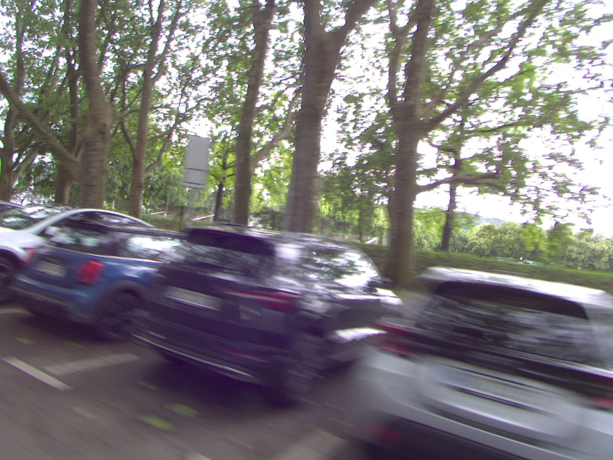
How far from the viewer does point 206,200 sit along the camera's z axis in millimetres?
48470

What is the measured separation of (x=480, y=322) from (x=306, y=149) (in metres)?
5.07

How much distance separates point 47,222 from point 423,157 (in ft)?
46.1

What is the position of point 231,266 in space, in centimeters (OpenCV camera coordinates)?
(-65, 30, 362)

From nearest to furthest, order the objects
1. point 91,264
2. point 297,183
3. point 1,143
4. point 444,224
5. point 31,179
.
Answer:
point 91,264
point 297,183
point 444,224
point 1,143
point 31,179

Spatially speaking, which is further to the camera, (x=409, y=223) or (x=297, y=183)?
(x=409, y=223)

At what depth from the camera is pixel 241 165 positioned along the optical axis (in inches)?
704

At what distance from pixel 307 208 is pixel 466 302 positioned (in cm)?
529

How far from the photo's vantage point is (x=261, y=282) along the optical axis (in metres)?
3.51

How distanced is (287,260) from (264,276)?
1.08 ft

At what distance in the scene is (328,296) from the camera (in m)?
4.08

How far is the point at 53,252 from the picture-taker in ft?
16.7

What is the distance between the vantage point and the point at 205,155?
10203 millimetres

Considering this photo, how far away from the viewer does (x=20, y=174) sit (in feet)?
95.7

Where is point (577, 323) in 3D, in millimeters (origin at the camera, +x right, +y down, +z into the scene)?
(1737, 577, 2768)

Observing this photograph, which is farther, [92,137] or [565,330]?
[92,137]

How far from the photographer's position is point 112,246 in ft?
16.6

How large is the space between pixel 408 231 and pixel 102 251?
1105 centimetres

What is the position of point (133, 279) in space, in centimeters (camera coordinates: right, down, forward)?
(-217, 59, 514)

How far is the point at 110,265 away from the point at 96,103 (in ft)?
28.4

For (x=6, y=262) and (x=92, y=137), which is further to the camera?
(x=92, y=137)

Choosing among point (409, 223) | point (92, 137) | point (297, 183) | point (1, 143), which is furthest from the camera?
point (1, 143)

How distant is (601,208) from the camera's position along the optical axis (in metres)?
21.7
